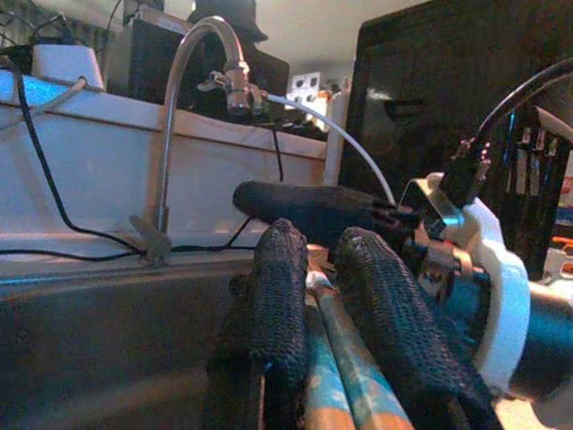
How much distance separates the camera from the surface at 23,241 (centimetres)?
46.1 centimetres
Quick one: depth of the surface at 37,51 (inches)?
16.4 inches
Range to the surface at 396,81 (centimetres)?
58.6 centimetres
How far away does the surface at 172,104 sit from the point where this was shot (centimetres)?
49.1 centimetres
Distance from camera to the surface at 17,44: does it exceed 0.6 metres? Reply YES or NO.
NO
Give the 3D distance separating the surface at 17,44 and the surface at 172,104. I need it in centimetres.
18.3 centimetres
